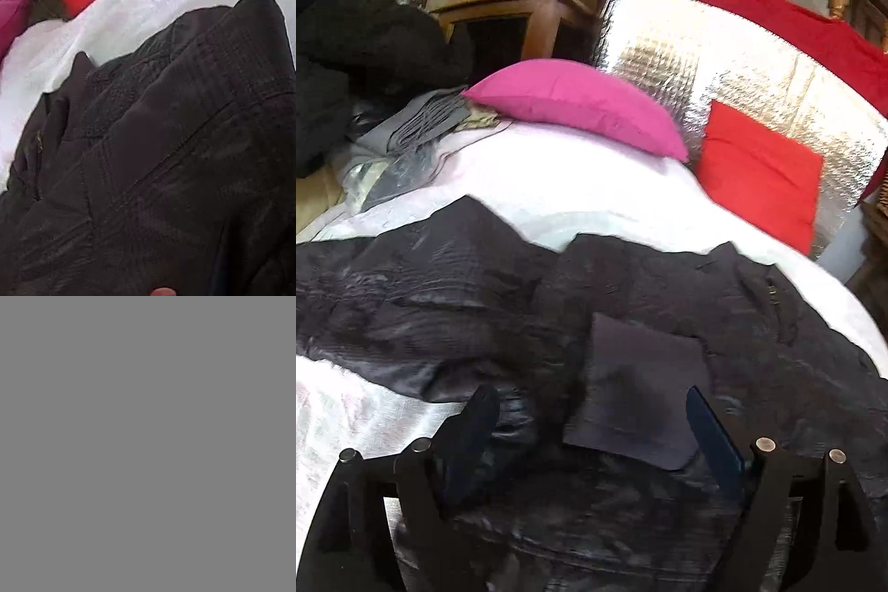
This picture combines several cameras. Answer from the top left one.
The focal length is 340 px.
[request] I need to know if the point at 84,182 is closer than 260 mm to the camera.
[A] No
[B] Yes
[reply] [B] Yes
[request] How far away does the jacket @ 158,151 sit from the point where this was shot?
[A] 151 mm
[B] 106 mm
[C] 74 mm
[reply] [A] 151 mm
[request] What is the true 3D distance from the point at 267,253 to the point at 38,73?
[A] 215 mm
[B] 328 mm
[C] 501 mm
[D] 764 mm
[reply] [C] 501 mm
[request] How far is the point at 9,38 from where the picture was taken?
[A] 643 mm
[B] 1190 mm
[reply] [A] 643 mm
